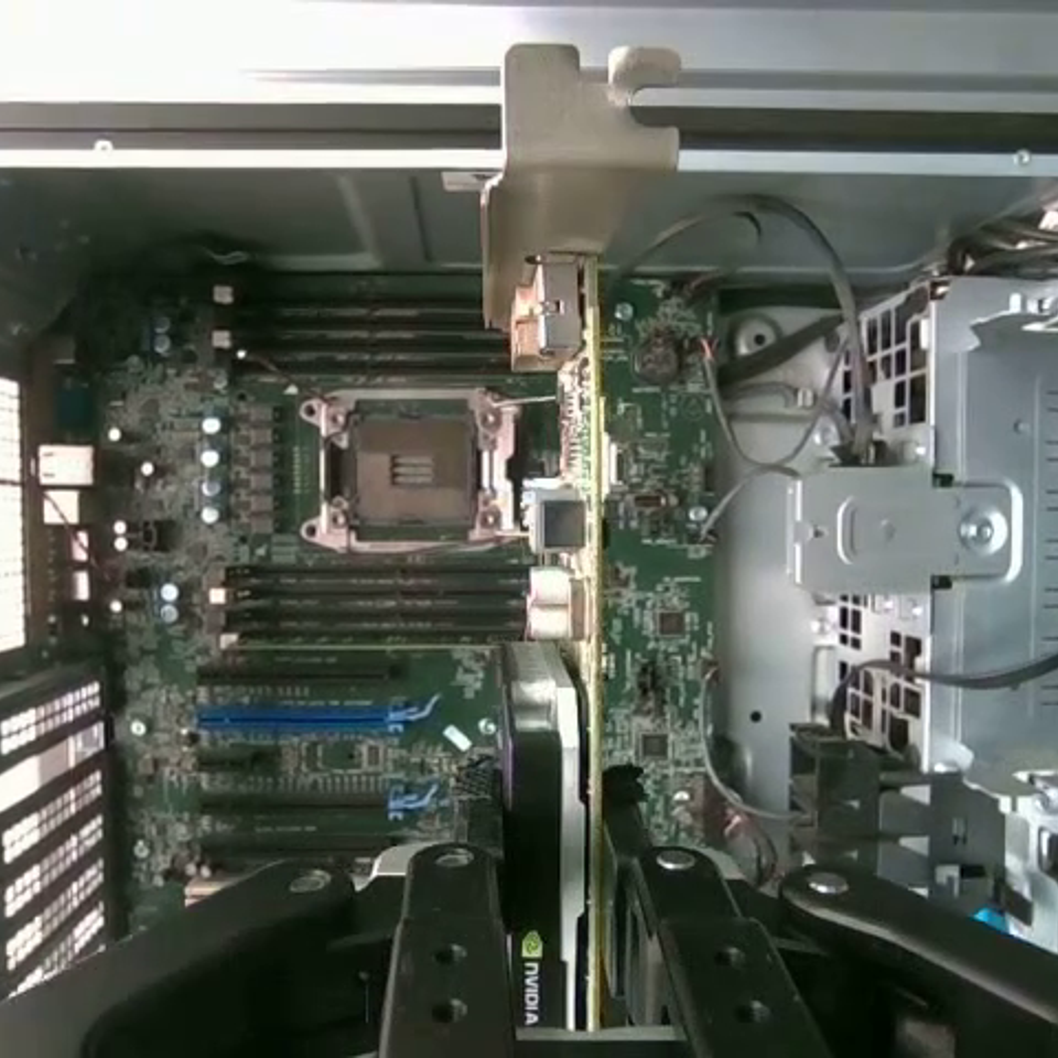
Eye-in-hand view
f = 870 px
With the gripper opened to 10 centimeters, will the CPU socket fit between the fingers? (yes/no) yes
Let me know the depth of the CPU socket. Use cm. 40.5 centimeters
